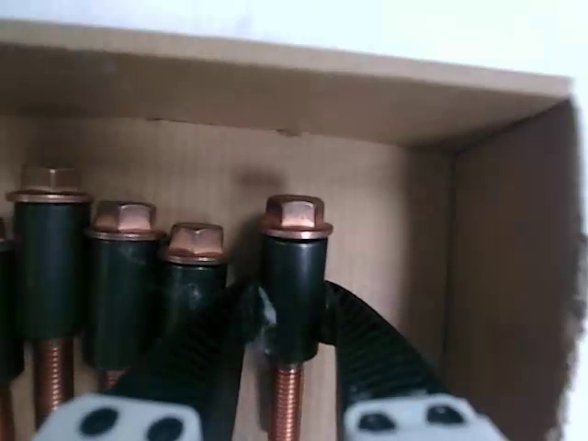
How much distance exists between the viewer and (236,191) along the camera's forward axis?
0.395ft

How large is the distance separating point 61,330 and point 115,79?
61mm

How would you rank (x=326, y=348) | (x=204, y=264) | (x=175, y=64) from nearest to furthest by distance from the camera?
(x=175, y=64)
(x=204, y=264)
(x=326, y=348)

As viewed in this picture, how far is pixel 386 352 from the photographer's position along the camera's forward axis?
9.4cm

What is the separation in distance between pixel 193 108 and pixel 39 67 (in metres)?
0.034

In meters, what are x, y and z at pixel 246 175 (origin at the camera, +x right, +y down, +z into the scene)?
(-0.016, -0.013, 0.121)

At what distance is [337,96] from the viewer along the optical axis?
0.300ft

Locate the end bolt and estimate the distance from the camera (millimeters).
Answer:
(294,262), 104 millimeters

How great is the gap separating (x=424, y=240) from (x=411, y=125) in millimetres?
37

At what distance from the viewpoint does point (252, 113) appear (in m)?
0.107

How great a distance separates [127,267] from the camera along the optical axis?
10.2 centimetres

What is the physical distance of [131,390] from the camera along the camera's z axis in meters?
0.083

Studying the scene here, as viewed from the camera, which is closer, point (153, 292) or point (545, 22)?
point (153, 292)

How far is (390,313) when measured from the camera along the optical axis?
126mm

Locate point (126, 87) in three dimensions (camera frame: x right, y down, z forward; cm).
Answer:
(-4.0, -3.0, 9.4)

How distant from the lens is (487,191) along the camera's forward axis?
11.1cm

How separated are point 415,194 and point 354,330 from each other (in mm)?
47

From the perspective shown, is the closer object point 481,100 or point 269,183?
point 481,100

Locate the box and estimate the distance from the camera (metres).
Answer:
(514, 276), 0.098 metres
